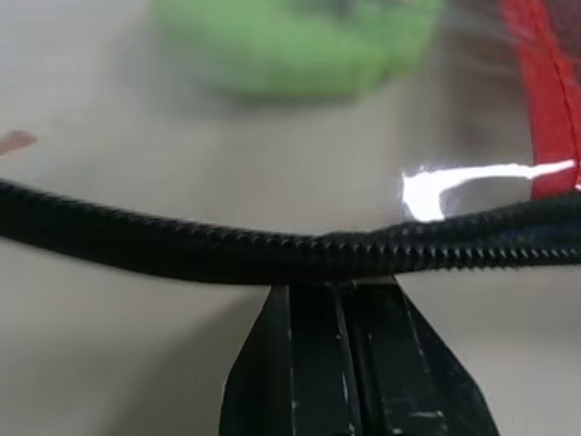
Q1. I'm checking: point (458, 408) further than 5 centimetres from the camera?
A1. yes

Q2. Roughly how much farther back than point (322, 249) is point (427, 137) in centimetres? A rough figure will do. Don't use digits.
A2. six centimetres

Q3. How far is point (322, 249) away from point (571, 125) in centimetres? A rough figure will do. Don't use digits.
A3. seven centimetres

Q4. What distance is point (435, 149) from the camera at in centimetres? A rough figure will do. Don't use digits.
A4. twelve centimetres

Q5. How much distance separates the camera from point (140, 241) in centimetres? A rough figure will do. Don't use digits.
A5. seven centimetres

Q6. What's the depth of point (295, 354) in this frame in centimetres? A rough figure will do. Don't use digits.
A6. seven centimetres

